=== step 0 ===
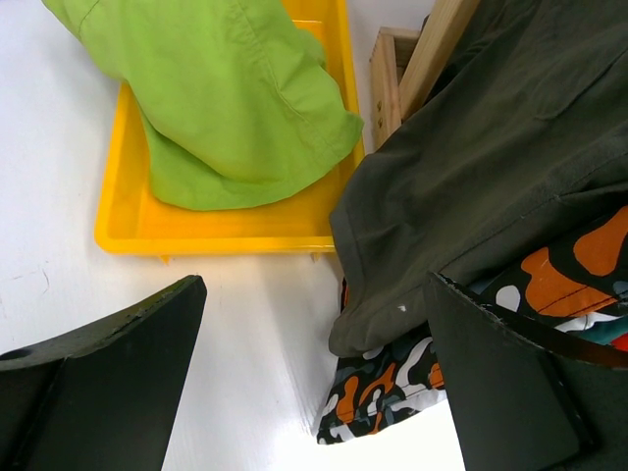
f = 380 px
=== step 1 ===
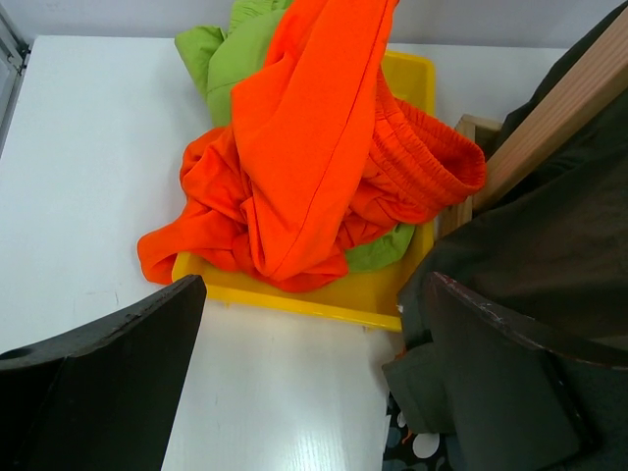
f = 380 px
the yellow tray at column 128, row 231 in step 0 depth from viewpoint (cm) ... 36.5
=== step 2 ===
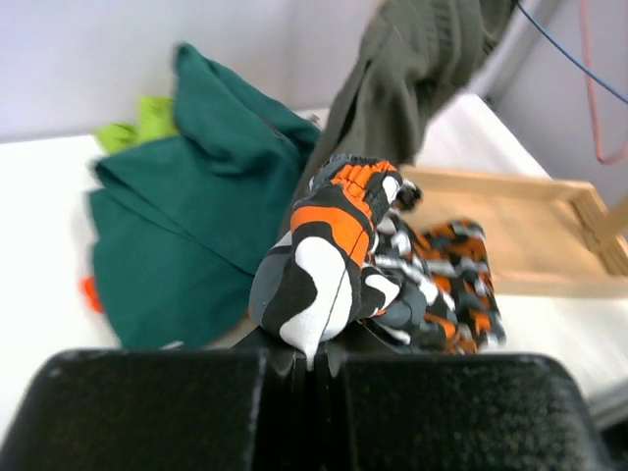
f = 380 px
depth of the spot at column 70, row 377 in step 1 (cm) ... 7.0
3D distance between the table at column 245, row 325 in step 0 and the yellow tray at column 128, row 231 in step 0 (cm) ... 14.4
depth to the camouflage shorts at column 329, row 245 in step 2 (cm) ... 10.3
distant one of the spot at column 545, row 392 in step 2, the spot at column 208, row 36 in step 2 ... spot at column 208, row 36 in step 2
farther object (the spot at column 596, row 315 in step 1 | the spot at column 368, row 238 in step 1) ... spot at column 368, row 238 in step 1
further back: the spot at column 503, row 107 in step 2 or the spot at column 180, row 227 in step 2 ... spot at column 503, row 107 in step 2
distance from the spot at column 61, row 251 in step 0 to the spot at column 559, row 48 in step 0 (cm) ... 44.2
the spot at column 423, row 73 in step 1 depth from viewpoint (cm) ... 51.8
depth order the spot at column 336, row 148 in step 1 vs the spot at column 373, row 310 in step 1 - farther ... spot at column 373, row 310 in step 1
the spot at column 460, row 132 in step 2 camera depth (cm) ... 88.2
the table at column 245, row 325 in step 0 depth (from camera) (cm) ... 36.4
